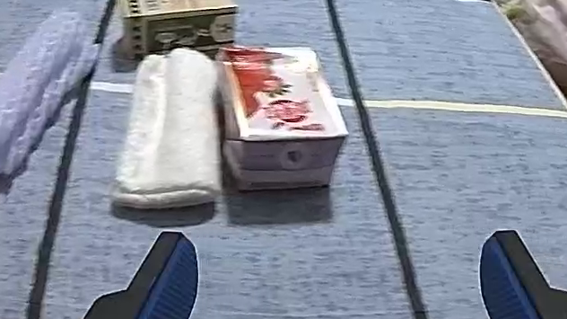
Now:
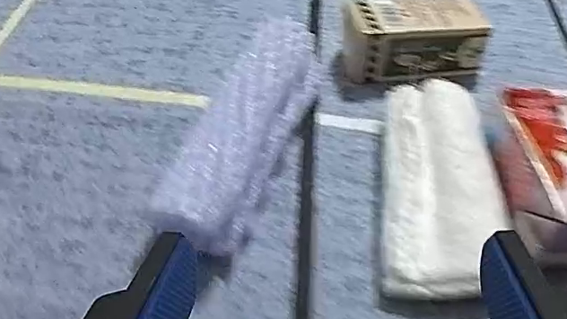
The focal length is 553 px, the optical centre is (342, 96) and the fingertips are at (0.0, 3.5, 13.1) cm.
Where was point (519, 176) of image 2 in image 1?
[227, 113]
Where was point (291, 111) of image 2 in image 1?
[64, 78]
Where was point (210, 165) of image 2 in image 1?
out of view
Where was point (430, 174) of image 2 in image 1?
[160, 117]
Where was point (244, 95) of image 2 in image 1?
[22, 64]
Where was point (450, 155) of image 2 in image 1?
[177, 101]
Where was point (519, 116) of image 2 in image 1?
[233, 68]
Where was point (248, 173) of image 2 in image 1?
[20, 118]
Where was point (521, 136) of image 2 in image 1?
[231, 82]
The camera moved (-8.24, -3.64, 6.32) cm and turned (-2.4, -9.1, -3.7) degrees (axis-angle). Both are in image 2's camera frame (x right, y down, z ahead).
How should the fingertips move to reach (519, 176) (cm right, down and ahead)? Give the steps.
Match in image 1: (227, 113)
Lens distortion: small
Without the rotation = (227, 113) rotated by (2.4, 9.1, 3.7) degrees = (316, 85)
Parallax in x = 316 - 519 = -203 px
Pixels from centre = 316 - 342 = -26 px
Depth = (focal length · move right - pixels from centre · move ahead) / parallax = (553 · (-8.24) - (-26) · 6.32) / (-203) = (-4556.72 - (-164.32)) / (-203) = -4392.4 / (-203) = 21.6 cm
Right of the camera ≈ 7.3 cm
Down from the camera ≈ 3.3 cm
From the fingertips = (right, down, depth) - fingertips = (7.3, 3.3, 21.6) - (0.0, 3.5, 13.1) = (7.3, -0.2, 8.5) cm
Would closing now pinch that exact spot? no
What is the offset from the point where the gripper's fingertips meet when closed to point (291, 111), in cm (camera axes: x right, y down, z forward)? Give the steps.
Match in image 1: (64, 78)
Lens distortion: too large to triangulate
Estimated depth ≈ 22.9 cm
Right of the camera = (x - centre x) · depth / focal length = (291 - 342) · 22.9 / 553 = -2.1 cm
Down from the camera = (y - centre y) · depth / focal length = (111 - 96) · 22.9 / 553 = 0.6 cm
From the fingertips = (right, down, depth) - fingertips = (-2.1, 0.6, 22.9) - (0.0, 3.5, 13.1) = (-2.1, -2.9, 9.8) cm
Would closing now pinch that exact spot? no
